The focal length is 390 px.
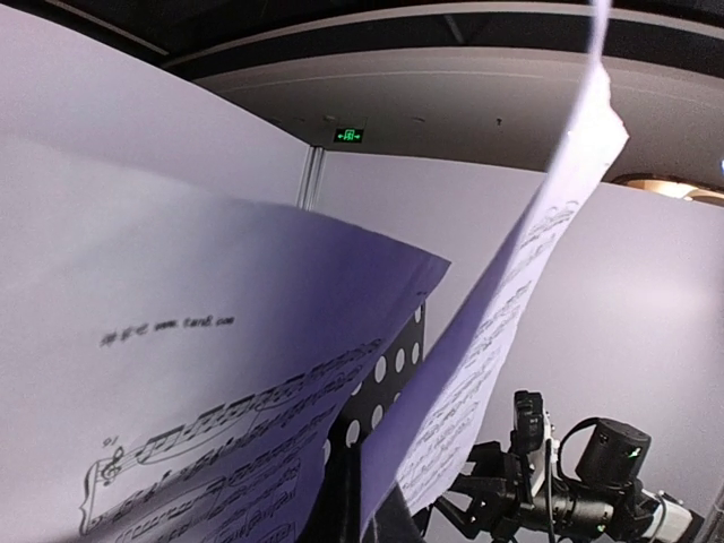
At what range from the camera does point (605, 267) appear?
0.590 metres

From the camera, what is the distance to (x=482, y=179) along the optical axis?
711 millimetres

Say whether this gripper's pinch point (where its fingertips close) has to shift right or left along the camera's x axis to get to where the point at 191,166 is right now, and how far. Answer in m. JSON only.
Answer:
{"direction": "left", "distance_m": 0.281}

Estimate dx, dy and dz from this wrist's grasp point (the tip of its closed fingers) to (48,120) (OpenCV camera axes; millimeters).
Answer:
(-403, -241, 268)

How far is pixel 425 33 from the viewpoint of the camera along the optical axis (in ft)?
6.809

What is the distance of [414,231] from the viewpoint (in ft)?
2.516

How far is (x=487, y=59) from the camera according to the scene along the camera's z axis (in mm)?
2056

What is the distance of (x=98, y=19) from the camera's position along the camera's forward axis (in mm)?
2013

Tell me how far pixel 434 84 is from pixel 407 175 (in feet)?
6.843

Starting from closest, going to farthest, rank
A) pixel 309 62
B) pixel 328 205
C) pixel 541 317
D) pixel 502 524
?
pixel 502 524, pixel 541 317, pixel 328 205, pixel 309 62

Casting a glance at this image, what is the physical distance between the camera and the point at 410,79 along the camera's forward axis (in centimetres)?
251.4

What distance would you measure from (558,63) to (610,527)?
234.1cm

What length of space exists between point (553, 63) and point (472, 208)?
1.839 m

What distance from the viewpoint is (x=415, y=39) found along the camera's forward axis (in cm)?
214.6

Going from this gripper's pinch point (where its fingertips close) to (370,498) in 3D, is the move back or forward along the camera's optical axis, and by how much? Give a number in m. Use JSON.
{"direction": "back", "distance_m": 0.026}

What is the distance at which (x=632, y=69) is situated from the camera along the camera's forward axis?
1.585 meters

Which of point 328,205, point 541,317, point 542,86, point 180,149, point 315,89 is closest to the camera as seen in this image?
point 180,149

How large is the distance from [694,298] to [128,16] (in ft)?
11.514

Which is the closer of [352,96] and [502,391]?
[502,391]

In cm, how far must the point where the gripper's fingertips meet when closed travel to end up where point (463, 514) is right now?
28.0

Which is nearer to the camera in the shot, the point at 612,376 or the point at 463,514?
the point at 463,514

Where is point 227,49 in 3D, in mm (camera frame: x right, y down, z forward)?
(-984, -1631, 2472)

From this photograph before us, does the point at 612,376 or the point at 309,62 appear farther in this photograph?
the point at 309,62

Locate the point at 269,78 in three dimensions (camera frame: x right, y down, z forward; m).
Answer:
(-0.745, -1.570, 2.910)

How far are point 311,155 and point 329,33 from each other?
1.872 meters

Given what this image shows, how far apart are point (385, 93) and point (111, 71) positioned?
2659mm

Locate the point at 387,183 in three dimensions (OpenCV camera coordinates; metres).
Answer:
(0.061, -0.175, 0.804)
